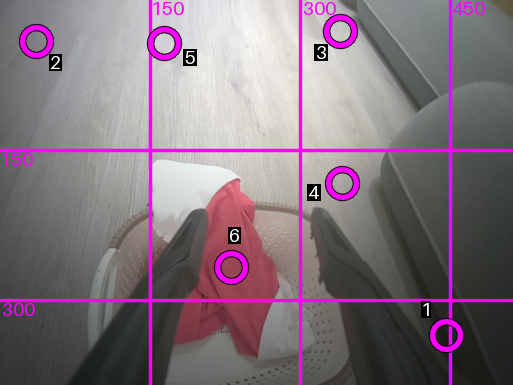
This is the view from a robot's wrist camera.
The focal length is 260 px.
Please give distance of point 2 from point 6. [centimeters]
76.3 cm.
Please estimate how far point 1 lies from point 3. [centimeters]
138.0 cm.
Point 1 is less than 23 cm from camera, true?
No.
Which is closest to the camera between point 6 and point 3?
Point 6.
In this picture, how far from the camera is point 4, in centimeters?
69.2 cm.
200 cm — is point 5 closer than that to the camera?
Yes.
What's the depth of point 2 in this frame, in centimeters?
64.1 cm.
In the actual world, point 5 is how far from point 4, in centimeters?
68.1 cm.
